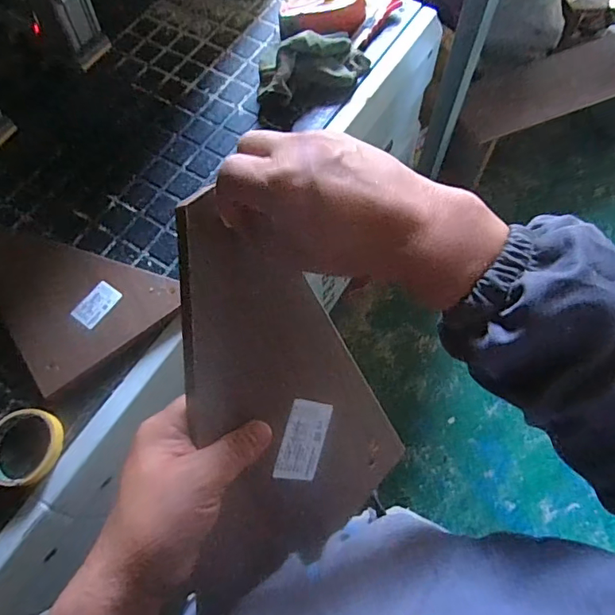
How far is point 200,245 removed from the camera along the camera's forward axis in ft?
1.052

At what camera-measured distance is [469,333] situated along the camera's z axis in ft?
0.893

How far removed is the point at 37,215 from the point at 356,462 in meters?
0.630

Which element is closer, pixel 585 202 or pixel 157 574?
pixel 157 574

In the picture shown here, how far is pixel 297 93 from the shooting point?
79.0cm

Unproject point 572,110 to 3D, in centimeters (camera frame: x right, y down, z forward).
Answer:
(94.7, -70.5, 170.0)

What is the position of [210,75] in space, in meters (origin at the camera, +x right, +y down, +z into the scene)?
(-0.175, -0.421, 0.859)

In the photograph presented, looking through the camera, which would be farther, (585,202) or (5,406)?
(585,202)

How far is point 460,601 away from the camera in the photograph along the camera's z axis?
25.1 centimetres

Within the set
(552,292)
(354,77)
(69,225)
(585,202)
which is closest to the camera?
(552,292)

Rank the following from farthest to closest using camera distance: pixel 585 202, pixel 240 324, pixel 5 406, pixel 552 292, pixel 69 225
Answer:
pixel 585 202 > pixel 69 225 > pixel 5 406 > pixel 240 324 > pixel 552 292

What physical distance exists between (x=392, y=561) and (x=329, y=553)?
60 millimetres

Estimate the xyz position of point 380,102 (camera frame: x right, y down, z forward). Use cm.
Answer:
(13.3, -37.2, 86.0)

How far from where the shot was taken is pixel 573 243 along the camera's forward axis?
24.7cm

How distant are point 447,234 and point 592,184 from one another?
71.97 inches

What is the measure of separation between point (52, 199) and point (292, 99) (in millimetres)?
418

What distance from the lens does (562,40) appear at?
1.589 metres

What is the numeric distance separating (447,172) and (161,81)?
1057 mm

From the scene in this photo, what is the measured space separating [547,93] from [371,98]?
3.821 feet

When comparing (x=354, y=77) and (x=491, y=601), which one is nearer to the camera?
(x=491, y=601)

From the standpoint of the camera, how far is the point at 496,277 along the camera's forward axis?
0.838 feet

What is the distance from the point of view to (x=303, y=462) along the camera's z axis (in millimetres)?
392

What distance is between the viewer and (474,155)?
5.138 feet
